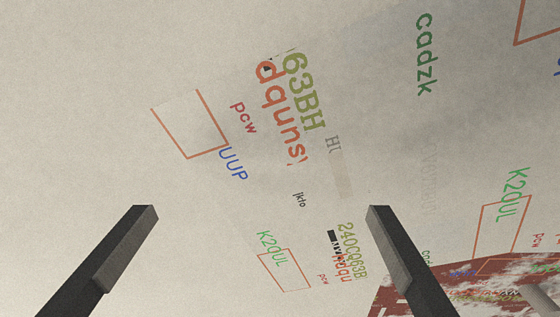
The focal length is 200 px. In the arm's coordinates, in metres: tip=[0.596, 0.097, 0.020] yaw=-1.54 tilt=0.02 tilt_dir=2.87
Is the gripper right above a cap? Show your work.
Cap: pixel (539, 300)
Going straight down, the gripper lands at: (266, 168)
Gap right in the image ≈ 0.249 m
Gap up in the image ≈ -0.138 m
Image right, in the arm's axes = (cos(yaw), sin(yaw)) = (cos(-1.54), sin(-1.54)) = (0.031, -1.000)
Image up, in the arm's axes = (-sin(yaw), cos(yaw)) = (1.000, 0.031)
Move = gap right * image right + gap up * image up = 0.249 * (0.031, -1.000) + (-0.138) * (1.000, 0.031) = (-0.130, -0.253) m
Goal = tip + move = (0.596, 0.097) + (-0.130, -0.253) = (0.466, -0.156) m
Length of the move = sqrt((-0.130)^2 + (-0.253)^2) = 0.284 m
Lined up (within 0.02 m)? 0.284 >= 0.02, so no
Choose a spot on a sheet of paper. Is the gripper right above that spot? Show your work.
Sheet of paper: pixel (387, 135)
Going straight down, the gripper lands at: (266, 168)
Gap right in the image ≈ 0.071 m
Gap up in the image ≈ 0.024 m
Image right, in the arm's axes = (cos(yaw), sin(yaw)) = (cos(-1.54), sin(-1.54)) = (0.031, -1.000)
Image up, in the arm's axes = (-sin(yaw), cos(yaw)) = (1.000, 0.031)
Move = gap right * image right + gap up * image up = 0.071 * (0.031, -1.000) + 0.024 * (1.000, 0.031) = (0.026, -0.070) m
Goal = tip + move = (0.596, 0.097) + (0.026, -0.070) = (0.622, 0.027) m
Length of the move = sqrt(0.026^2 + (-0.070)^2) = 0.075 m
Lined up (within 0.02 m)? 0.075 >= 0.02, so no
